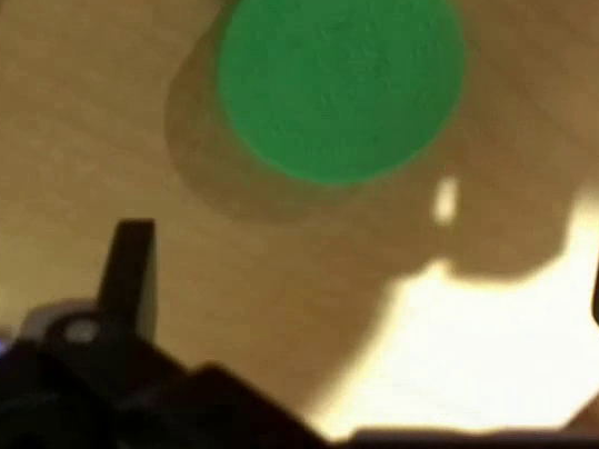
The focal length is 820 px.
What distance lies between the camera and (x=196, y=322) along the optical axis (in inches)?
9.41

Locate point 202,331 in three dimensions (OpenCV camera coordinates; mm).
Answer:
(-29, 31, 240)

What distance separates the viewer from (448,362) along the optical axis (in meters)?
0.256

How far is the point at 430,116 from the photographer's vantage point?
0.673 feet

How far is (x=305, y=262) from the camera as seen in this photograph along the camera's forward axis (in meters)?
0.235

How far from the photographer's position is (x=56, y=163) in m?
0.212

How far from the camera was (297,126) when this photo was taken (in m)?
0.202

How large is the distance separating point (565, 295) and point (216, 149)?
0.113 m

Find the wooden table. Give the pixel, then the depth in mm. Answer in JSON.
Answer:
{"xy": [82, 122], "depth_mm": 209}

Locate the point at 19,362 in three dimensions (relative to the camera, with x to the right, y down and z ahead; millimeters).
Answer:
(-40, 20, 114)

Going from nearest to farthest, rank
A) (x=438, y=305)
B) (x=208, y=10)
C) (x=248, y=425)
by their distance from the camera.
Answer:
(x=248, y=425), (x=208, y=10), (x=438, y=305)

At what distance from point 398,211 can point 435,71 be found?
4.6cm

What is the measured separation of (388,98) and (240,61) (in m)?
0.038

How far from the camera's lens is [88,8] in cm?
19.7

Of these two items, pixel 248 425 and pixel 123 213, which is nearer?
pixel 248 425

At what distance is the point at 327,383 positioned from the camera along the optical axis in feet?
0.834

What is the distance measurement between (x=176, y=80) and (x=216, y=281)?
0.198ft

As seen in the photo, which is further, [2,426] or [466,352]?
[466,352]

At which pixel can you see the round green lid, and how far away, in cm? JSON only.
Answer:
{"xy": [341, 63], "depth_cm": 19.7}
